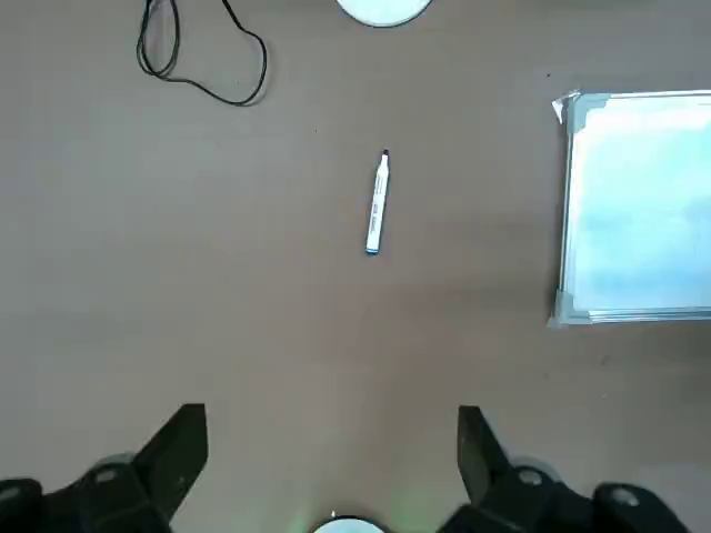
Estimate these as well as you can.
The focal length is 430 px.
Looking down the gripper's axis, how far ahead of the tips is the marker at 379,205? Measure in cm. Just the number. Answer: 42.6
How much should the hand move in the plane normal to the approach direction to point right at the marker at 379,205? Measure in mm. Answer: 30 right, then 85 up
